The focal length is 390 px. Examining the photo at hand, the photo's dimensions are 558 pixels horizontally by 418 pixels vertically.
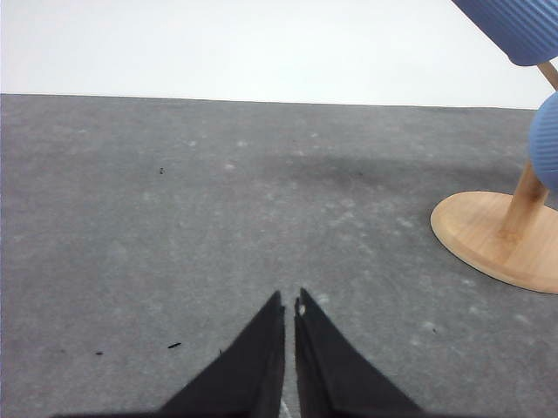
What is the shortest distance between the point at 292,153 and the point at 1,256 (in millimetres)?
333

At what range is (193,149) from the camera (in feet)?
1.684

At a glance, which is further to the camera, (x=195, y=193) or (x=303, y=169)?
(x=303, y=169)

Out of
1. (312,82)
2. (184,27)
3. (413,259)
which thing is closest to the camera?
(413,259)

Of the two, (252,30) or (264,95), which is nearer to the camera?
(252,30)

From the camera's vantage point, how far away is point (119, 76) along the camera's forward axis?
66.1 cm

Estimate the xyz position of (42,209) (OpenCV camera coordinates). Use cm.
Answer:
(-23.1, 0.1, 37.2)

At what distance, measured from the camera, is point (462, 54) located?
2.374 feet

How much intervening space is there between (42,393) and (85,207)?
0.199m

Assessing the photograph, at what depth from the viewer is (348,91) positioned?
0.730 metres

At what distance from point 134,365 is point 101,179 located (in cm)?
25.1

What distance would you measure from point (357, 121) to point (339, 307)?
1.420 ft

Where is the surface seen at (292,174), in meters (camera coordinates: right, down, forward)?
(0.003, -0.040, 0.472)

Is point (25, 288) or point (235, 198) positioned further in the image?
point (235, 198)

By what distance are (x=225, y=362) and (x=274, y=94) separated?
0.673 meters

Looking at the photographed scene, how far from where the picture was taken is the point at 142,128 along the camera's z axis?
1.839 feet

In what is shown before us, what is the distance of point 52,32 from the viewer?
61.4cm

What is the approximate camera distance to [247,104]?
694mm

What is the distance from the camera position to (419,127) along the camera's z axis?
0.653 m

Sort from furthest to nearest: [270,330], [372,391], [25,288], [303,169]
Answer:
[303,169]
[25,288]
[270,330]
[372,391]

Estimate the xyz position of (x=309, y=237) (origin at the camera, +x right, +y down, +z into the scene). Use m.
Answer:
(0.017, 0.027, 0.364)

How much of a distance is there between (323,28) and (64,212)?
0.503m

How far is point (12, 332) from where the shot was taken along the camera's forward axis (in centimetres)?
25.1
